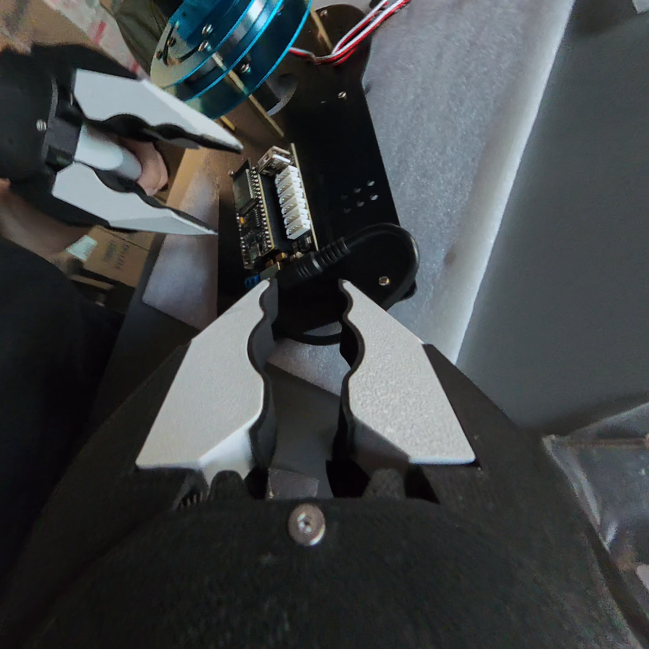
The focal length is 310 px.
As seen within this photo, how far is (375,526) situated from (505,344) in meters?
0.103

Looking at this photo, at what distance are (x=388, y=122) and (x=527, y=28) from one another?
7.4 cm

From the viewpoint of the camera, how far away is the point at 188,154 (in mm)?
314

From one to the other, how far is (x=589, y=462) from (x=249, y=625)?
0.377 feet

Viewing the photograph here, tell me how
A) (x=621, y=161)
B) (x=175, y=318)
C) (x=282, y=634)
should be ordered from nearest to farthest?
(x=282, y=634), (x=621, y=161), (x=175, y=318)

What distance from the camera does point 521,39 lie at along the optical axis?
0.493ft

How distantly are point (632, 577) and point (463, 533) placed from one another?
3.50 inches

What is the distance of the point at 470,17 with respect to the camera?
169 millimetres

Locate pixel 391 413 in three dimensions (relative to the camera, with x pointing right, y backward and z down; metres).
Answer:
(0.015, -0.075, 0.020)

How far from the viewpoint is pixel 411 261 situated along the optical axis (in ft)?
0.454

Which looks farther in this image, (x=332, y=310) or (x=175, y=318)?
(x=175, y=318)

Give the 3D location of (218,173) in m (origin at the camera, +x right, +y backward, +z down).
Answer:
(-0.092, -0.257, -0.132)

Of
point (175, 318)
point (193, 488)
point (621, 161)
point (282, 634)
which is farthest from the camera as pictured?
point (175, 318)

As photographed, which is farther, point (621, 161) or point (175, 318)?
point (175, 318)

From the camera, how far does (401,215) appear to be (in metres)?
0.162

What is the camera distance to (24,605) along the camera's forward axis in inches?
1.79

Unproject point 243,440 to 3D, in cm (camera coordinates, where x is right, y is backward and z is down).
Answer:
(-1.8, -6.9, 2.5)

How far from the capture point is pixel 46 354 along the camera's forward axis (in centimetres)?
26.8

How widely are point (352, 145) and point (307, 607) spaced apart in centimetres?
20.3

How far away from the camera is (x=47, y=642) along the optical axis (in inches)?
1.57

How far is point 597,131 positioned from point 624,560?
0.502 feet

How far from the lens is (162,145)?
27.1cm

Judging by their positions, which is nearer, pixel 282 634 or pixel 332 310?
pixel 282 634
